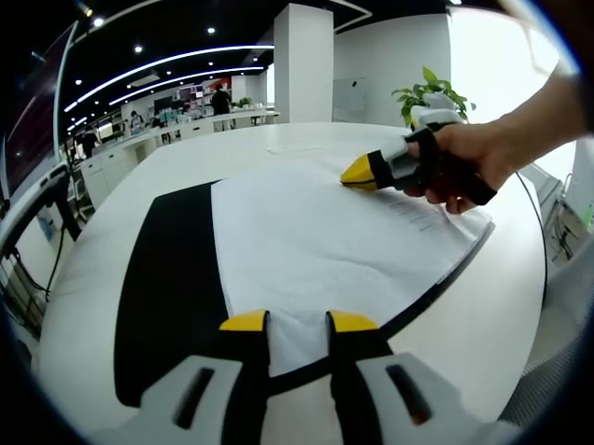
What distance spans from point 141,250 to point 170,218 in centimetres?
6.5

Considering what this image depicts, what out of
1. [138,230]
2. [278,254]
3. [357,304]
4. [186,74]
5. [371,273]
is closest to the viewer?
[357,304]

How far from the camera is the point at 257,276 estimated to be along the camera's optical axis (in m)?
0.149

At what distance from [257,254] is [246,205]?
90mm

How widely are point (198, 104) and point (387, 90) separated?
13.696ft

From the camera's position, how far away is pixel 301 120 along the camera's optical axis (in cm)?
259.9

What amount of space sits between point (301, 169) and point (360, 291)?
24.5cm

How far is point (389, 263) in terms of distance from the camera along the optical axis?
0.492ft

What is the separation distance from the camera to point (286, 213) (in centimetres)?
22.1

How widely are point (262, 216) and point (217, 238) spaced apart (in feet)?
0.187

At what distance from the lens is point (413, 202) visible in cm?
23.0

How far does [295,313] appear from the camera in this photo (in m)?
0.121

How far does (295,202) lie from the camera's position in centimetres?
23.8

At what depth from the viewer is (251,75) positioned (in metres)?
5.476

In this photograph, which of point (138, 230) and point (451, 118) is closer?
point (451, 118)

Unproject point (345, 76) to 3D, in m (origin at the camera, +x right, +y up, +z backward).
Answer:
(0.870, 2.655, -2.781)

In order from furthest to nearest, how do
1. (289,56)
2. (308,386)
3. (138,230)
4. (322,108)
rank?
(322,108) → (289,56) → (138,230) → (308,386)

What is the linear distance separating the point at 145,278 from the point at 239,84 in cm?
759.0

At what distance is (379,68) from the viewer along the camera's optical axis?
2.125m

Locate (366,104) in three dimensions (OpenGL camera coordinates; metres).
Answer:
(1.122, 1.920, -2.619)

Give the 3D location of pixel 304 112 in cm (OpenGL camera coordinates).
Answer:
(9.9, 159.9, -253.5)

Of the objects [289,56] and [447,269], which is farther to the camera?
[289,56]

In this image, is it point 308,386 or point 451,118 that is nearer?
point 308,386
